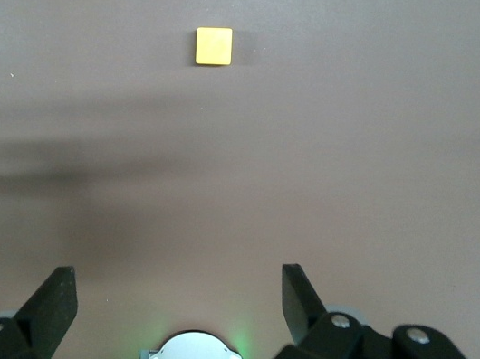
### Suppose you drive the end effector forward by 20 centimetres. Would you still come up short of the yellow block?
Yes

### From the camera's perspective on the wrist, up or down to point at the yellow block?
up

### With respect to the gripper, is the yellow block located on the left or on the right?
right

